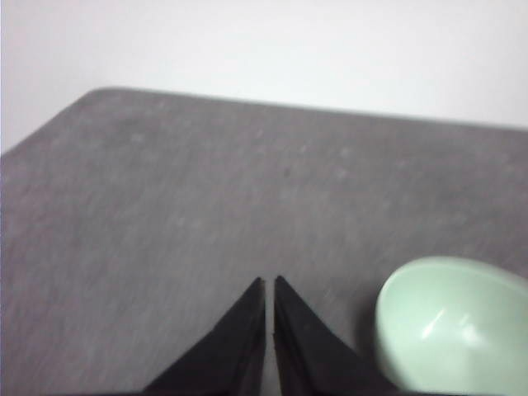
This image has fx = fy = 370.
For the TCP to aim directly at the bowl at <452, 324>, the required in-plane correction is 134mm to the right and 116mm down.
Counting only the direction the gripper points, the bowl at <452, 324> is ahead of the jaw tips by 124mm.
